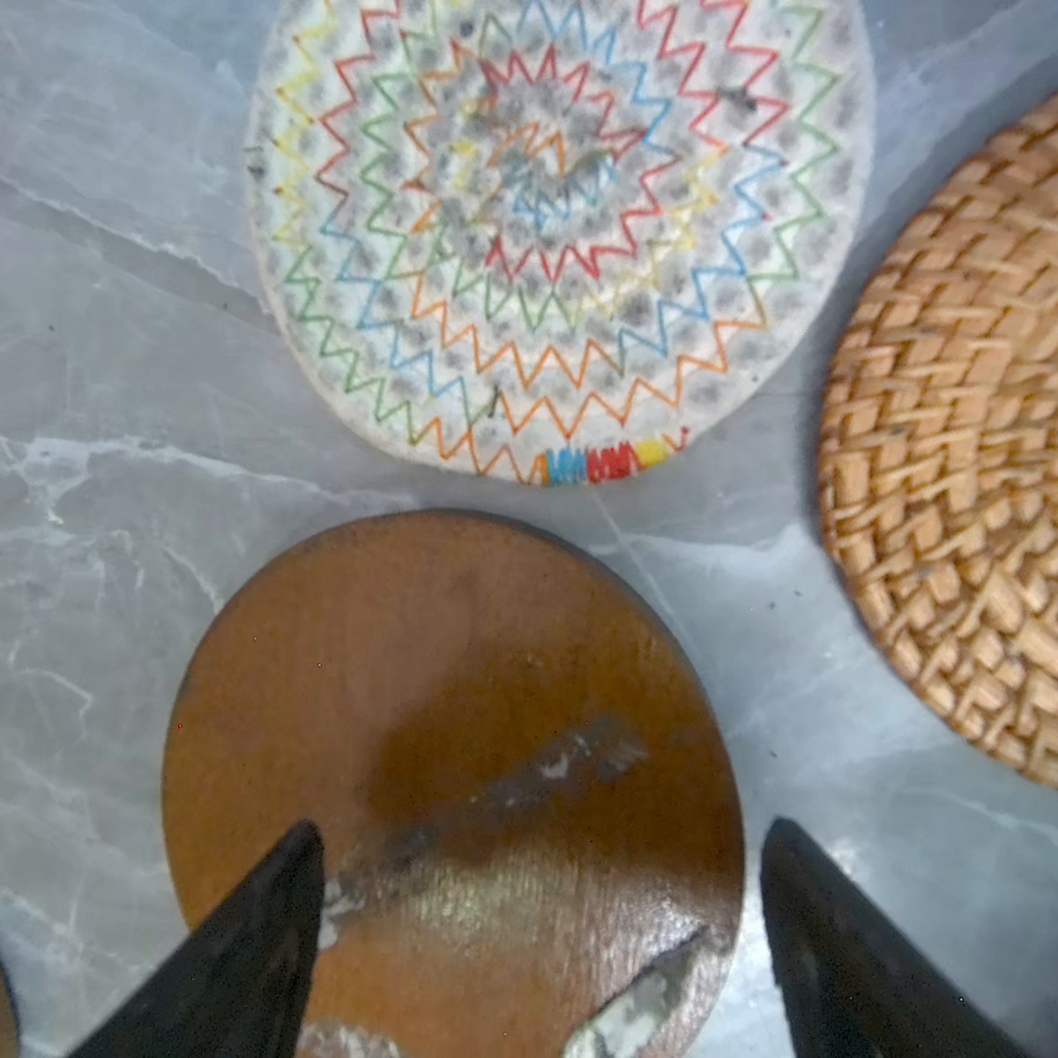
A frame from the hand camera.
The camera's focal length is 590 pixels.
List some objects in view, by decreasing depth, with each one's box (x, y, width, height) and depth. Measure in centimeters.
- brown wooden round coaster: [163, 513, 581, 545], 10.3 cm
- white colorful zigzag coaster: [246, 0, 627, 485], 10.0 cm

